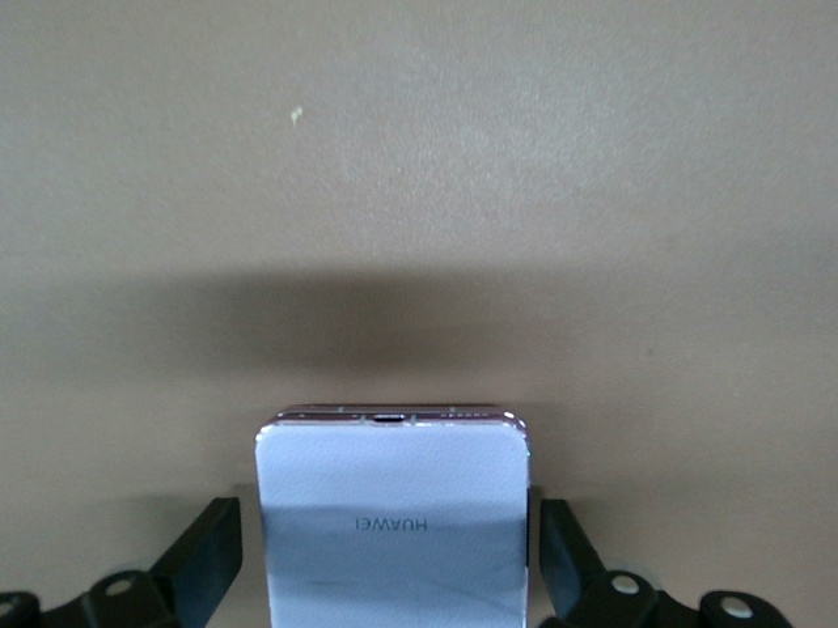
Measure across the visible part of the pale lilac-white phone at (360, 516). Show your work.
Real size ~ 7.1 cm
Endpoints: (262, 516), (527, 516)
Size in pixels = 527 - 262 = 265 px
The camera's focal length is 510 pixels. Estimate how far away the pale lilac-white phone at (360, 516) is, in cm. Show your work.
Depth = focal length * real size / size in pixels = 510 * 7.1 / 265 = 13.7 cm
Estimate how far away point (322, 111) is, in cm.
13.1
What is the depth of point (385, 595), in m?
0.140
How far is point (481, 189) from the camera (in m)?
0.135
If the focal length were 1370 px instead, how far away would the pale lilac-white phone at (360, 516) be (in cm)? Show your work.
Depth = focal length * real size / size in pixels = 1370 * 7.1 / 265 = 36.7 cm
